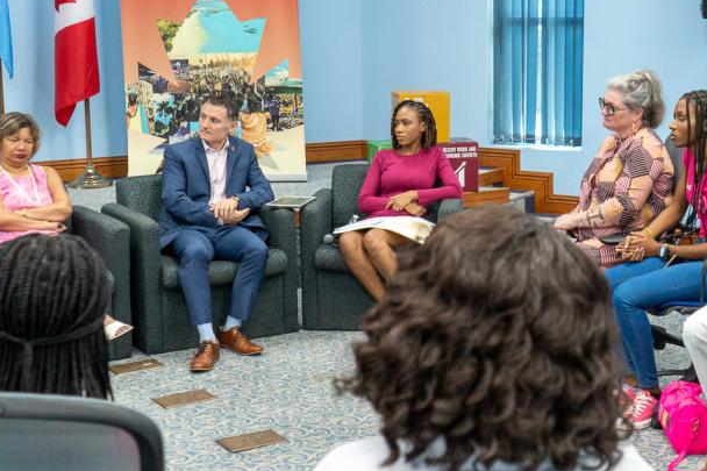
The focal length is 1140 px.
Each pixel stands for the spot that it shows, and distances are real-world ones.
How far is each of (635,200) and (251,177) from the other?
2.05 metres

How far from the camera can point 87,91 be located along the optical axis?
25.3ft

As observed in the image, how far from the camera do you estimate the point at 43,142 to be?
8.14m

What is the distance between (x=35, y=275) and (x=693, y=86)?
6.42 m

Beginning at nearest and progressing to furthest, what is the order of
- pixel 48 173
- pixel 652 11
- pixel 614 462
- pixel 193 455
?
pixel 614 462 → pixel 193 455 → pixel 48 173 → pixel 652 11

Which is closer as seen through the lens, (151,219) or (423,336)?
(423,336)

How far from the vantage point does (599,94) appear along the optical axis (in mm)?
8029

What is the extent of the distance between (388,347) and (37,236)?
0.79m

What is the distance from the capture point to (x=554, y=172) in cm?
834

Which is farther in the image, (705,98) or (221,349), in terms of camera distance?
(221,349)

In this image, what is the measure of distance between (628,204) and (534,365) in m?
3.62

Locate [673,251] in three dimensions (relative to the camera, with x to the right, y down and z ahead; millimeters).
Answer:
(1313, 68, 4592)

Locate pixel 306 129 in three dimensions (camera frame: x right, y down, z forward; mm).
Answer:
(-369, -847, 9176)

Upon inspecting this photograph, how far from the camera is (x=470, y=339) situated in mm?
1323

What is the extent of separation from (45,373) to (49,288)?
0.15m

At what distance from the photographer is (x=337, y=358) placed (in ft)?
18.1

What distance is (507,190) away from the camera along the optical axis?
777 centimetres

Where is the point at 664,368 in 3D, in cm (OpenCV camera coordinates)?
(144, 62, 520)

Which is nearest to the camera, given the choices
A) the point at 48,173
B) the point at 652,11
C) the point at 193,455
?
the point at 193,455

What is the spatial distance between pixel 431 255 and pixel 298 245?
4619 millimetres

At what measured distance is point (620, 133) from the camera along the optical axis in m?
5.02

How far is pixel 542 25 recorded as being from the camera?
27.4 feet
